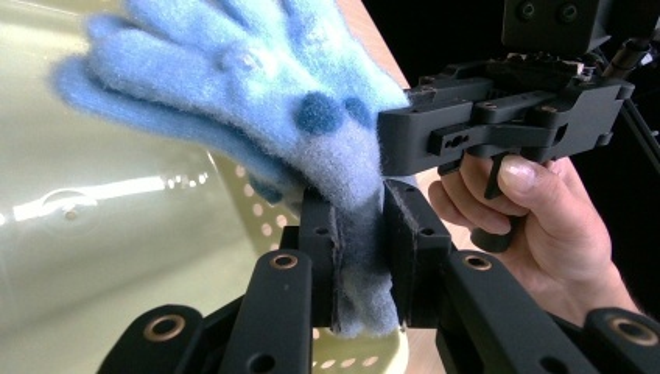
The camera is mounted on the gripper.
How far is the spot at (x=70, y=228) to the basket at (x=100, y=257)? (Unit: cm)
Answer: 2.0 centimeters
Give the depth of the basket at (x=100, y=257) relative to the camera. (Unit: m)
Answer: 0.174 meters
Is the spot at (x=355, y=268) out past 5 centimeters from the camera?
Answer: yes
